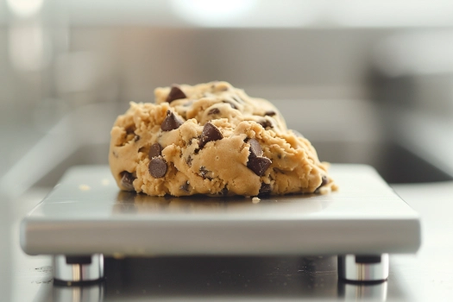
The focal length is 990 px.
Is the tray support leg near [78, 268] out past 30 cm from the camera? True or false?
True.
i need the depth for the metal cylindrical leg near [363, 267]
[cm]
Estimated at 42.8 cm.
What is the depth value of the scale platform near [221, 226]? [cm]
41.5 cm or so.
Measure the tray support leg near [78, 268] to the metal cylindrical leg near [363, 267], straight line. [cm]
12.3 cm or so.
What distance separates the spot at [263, 171] from the camera? [cm]
The spot at [263, 171] sits about 47.1 cm away.
